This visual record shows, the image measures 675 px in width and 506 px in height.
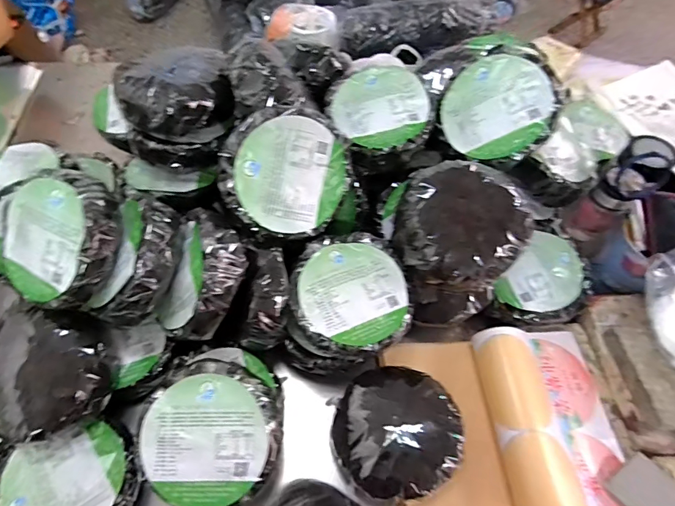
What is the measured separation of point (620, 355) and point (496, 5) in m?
2.052

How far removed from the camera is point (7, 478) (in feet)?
1.630

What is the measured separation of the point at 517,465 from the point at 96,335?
610 mm

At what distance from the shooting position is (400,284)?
62.1cm

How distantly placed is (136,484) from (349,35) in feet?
6.102

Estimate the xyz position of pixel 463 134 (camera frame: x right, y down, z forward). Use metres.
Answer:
(0.194, -0.185, 0.714)

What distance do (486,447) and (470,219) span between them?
32.5cm

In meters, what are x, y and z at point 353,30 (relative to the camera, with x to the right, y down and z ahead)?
(0.054, -0.935, 1.884)

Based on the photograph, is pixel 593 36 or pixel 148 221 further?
pixel 593 36

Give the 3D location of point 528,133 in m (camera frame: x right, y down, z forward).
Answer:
(0.274, -0.172, 0.672)

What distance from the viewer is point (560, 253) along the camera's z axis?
0.746 metres

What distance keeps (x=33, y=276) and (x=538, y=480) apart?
0.720m

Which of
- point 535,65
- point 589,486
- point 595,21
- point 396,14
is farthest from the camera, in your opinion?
point 595,21

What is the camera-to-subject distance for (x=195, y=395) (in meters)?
0.508

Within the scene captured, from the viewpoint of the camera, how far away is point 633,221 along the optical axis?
0.723 metres

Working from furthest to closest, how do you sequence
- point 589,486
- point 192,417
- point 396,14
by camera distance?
point 396,14 > point 589,486 > point 192,417

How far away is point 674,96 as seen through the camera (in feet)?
3.532

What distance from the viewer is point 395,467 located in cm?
54.4

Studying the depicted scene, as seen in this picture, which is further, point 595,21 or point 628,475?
point 595,21

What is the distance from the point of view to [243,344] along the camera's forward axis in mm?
595

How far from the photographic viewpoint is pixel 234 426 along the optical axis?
49.6 cm

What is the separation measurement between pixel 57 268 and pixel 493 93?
66.8cm
